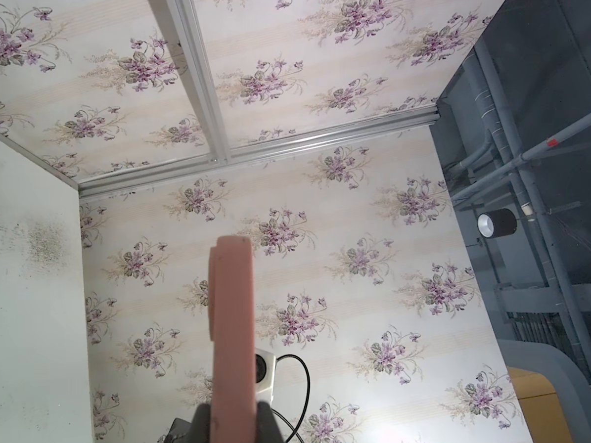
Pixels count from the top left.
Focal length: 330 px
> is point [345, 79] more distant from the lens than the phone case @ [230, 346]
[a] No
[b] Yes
b
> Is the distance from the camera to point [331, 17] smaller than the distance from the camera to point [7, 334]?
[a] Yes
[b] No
b
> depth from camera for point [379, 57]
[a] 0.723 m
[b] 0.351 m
a
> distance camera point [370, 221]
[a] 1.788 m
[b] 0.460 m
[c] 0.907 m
c
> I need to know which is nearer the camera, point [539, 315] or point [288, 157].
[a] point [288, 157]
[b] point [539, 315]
a
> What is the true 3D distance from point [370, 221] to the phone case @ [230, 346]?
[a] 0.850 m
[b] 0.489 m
a
